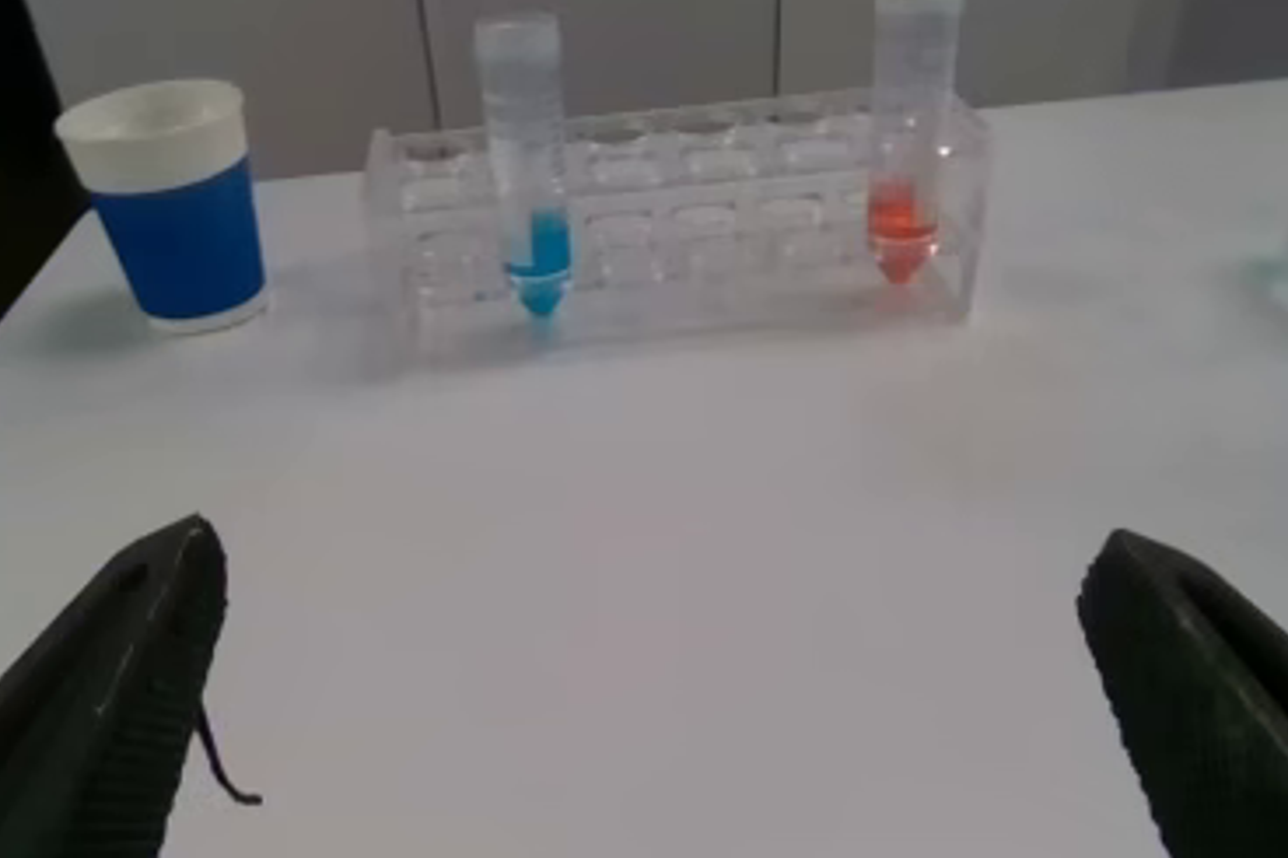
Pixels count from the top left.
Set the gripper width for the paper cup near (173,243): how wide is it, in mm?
About 62 millimeters

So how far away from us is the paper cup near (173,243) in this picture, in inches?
About 18.7 inches

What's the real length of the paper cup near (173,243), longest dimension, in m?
About 0.107 meters

